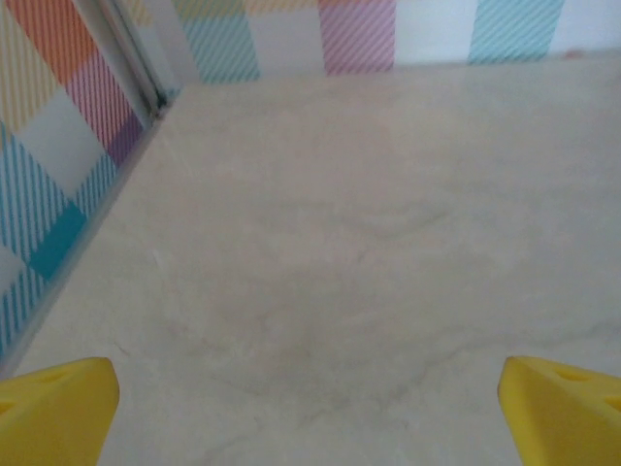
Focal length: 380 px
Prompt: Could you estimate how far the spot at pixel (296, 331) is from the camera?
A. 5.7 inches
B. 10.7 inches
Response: B.

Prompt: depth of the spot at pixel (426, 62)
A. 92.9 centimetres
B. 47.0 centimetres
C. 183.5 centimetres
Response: B.

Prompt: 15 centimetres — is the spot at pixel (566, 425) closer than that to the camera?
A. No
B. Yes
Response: B.

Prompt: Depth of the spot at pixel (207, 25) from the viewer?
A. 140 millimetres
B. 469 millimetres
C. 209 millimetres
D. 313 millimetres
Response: B.

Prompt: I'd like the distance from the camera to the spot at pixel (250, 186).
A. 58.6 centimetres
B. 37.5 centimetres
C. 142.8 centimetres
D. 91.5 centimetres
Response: B.

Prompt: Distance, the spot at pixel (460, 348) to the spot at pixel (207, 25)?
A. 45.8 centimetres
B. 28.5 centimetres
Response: A.

